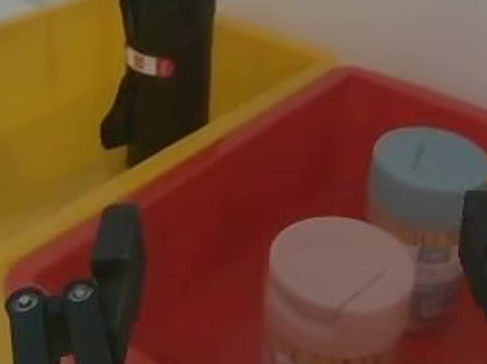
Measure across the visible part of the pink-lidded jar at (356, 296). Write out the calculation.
Physical span ≈ 4.6 cm
Endpoints: (266, 296), (409, 296)
Span in the image = 409 − 266 = 143 px
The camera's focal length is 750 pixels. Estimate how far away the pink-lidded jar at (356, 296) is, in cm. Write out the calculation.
Distance = focal length × physical span / span in the image = 750 × 4.6 / 143 = 24.1 cm
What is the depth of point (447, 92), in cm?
43.8
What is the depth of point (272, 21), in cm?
50.2
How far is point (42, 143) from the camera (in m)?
0.455
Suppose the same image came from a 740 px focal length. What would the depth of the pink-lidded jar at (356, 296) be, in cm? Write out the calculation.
Distance = focal length × physical span / span in the image = 740 × 4.6 / 143 = 23.8 cm
